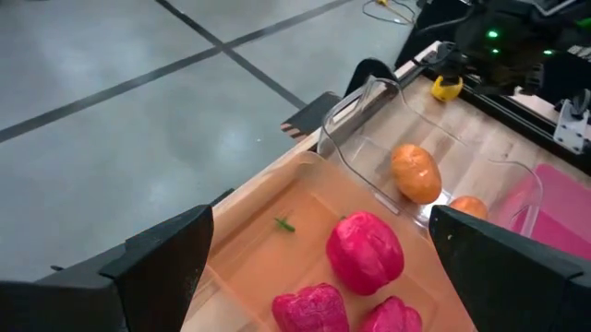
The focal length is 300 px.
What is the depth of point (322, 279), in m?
0.35
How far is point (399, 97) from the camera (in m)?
0.59
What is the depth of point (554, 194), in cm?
46.1
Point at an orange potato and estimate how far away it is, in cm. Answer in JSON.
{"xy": [416, 171], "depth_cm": 40.9}
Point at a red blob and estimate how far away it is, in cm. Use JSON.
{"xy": [364, 249], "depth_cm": 30.7}
